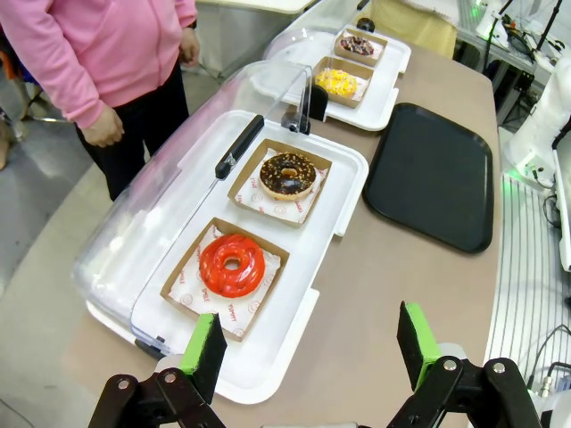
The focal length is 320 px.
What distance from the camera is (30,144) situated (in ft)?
5.803

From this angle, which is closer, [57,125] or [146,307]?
[146,307]

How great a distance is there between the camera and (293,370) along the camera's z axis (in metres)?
0.401

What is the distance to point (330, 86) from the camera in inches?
26.13

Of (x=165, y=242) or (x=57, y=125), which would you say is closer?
(x=165, y=242)

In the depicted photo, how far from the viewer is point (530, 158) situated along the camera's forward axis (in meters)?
0.753

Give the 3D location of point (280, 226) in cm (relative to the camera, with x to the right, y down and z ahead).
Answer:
(-0.8, 1.3, 51.1)

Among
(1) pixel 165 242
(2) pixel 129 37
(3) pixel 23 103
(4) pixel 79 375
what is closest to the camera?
(1) pixel 165 242

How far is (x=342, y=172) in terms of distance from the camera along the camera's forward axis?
1.880 ft

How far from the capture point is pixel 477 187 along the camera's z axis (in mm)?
594

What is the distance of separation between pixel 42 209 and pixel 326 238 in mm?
1798

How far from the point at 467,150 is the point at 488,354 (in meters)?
0.451

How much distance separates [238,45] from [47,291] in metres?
1.878

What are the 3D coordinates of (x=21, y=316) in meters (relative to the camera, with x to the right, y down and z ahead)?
(-1.343, 0.500, 1.195)

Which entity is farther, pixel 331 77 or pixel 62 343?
pixel 62 343

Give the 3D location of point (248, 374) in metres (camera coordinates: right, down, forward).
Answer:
(-0.048, 0.203, 0.386)

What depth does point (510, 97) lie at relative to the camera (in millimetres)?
1465

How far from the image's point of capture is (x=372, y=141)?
0.630 metres

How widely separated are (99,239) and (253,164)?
318 mm

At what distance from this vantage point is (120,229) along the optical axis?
0.291m

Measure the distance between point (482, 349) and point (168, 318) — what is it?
48.6cm

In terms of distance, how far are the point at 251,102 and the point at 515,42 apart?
6.026 feet

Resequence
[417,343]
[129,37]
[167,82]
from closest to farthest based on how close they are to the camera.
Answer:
1. [417,343]
2. [129,37]
3. [167,82]
